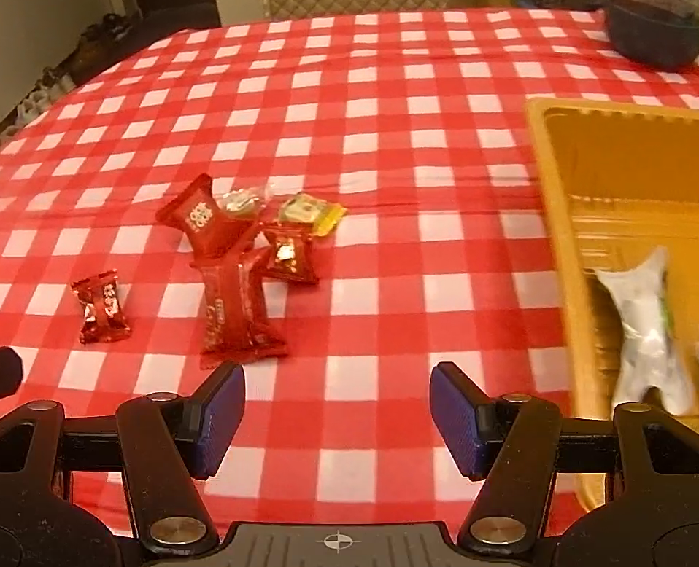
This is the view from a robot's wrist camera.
1. Seen from the camera, which is farther off, point x=246, y=68 or point x=104, y=464?
point x=246, y=68
2. How far away does point x=275, y=219 sit from the point where this was shot in millimetres? Leave out the unit.
371
3. I'm trying to figure out if point x=511, y=18 or point x=418, y=341 is closer to the camera. Which?
point x=418, y=341
4. Please tell me the depth of point x=211, y=60 as seen from the camera. Report lengths in millimetres. Leave out the unit.
578
5. Quick one: depth of point x=627, y=516 in millimetres? Leave out the unit.
58
6. How far do you reckon point x=211, y=60 is from point x=246, y=68 in millimetres? Leave out the unit.
71
